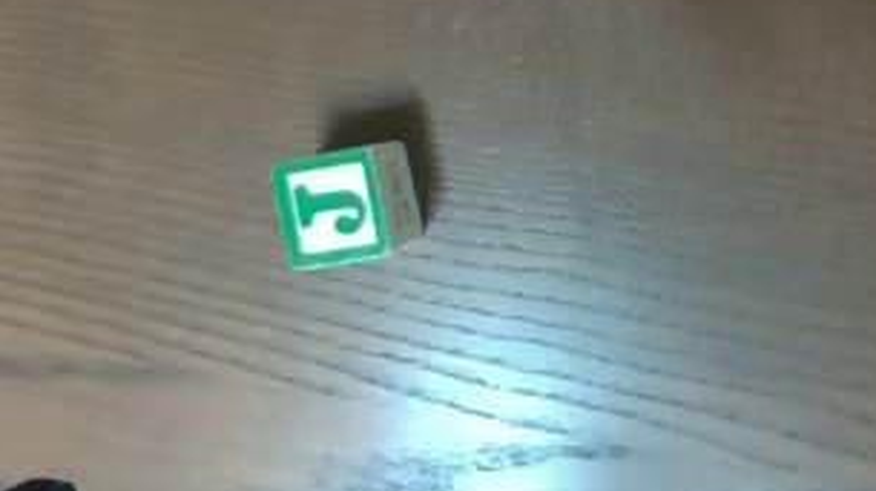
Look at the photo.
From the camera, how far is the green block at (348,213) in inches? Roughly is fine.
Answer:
10
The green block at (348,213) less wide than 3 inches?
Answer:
yes
